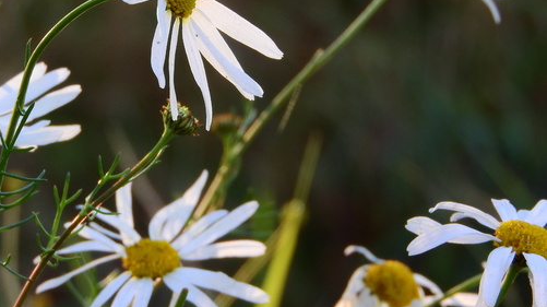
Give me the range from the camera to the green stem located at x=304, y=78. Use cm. 28.5 cm
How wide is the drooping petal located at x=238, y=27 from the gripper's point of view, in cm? 0.4 cm
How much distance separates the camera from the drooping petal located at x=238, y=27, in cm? 23.1 cm
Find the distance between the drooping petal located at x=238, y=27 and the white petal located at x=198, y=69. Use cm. 1.4 cm
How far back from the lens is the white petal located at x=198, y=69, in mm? 221 mm
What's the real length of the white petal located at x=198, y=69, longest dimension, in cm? 1.7 cm
